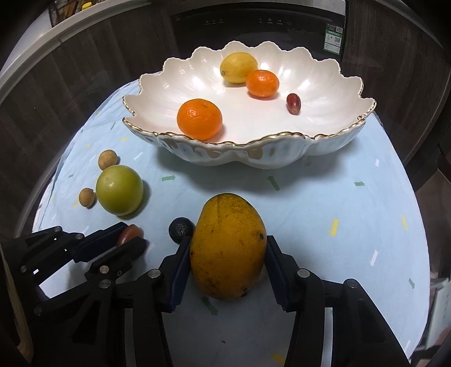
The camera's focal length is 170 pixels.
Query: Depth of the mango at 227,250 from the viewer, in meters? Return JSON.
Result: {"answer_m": 0.091}
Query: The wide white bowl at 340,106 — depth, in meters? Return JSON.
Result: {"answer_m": 0.153}
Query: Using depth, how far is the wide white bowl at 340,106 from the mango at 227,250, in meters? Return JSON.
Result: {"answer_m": 0.198}
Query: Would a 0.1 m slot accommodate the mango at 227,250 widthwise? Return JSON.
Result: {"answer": true}
